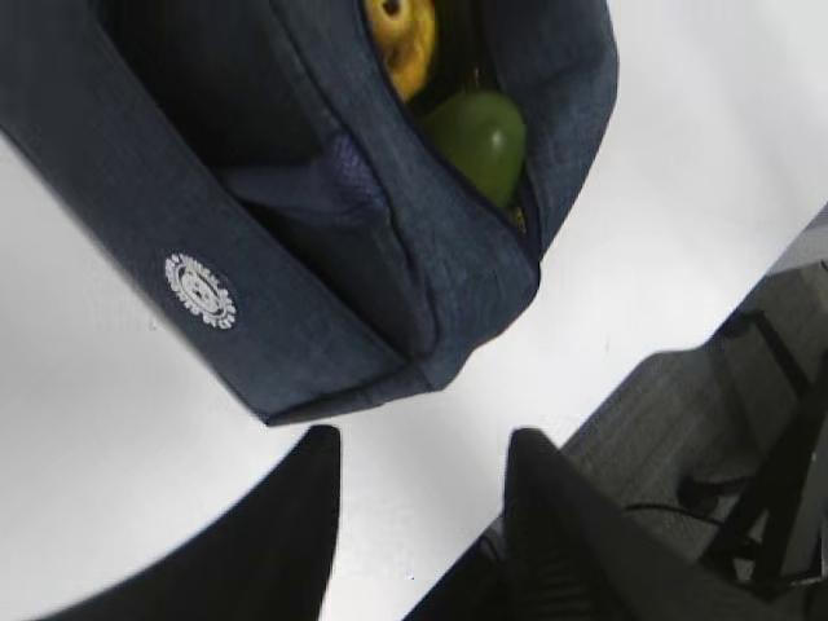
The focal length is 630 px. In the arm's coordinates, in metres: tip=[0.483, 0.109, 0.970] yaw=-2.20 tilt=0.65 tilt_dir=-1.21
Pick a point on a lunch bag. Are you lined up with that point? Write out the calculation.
Lunch bag: pixel (234, 142)
Spot straight below the gripper: (266, 420)
Error right in the picture: about -0.031 m
Error up in the picture: about 0.082 m
Picture right, in the arm's axes = (cos(yaw), sin(yaw)) = (cos(-2.20), sin(-2.20)) = (-0.589, -0.808)
Picture up, in the arm's axes = (-sin(yaw), cos(yaw)) = (0.808, -0.589)
Move = error right * picture right + error up * picture up = -0.031 * (-0.589, -0.808) + 0.082 * (0.808, -0.589) = (0.085, -0.023) m
Target = tip + move = (0.483, 0.109) + (0.085, -0.023) = (0.568, 0.086) m
Length of the move = sqrt(0.085^2 + (-0.023)^2) = 0.088 m
Lined up (within 0.02 m)? 0.088 >= 0.02, so no
